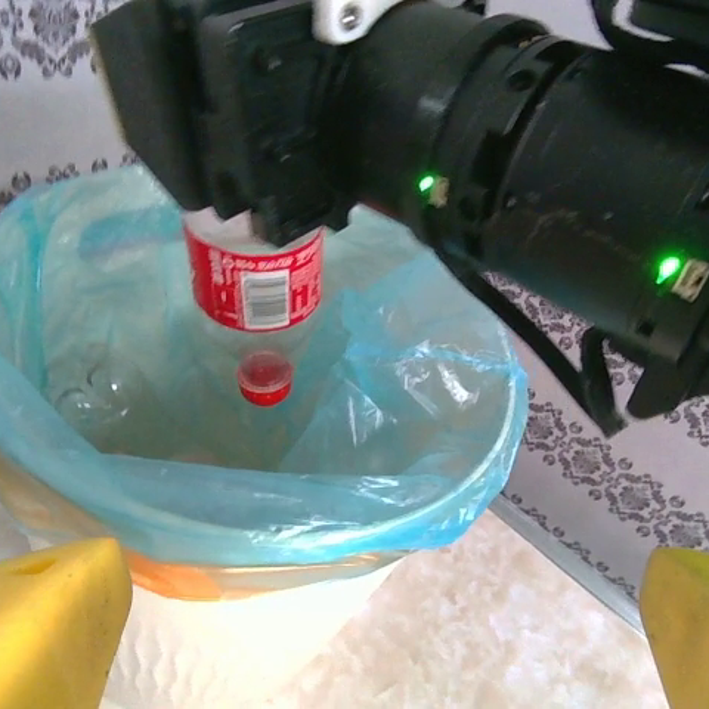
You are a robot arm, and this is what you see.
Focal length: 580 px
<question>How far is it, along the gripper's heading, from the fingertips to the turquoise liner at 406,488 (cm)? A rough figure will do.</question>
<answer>12 cm from the fingertips.</answer>
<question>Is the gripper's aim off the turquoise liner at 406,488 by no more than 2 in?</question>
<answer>no</answer>
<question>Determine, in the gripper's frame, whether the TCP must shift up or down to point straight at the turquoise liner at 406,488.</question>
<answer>Shift down.</answer>
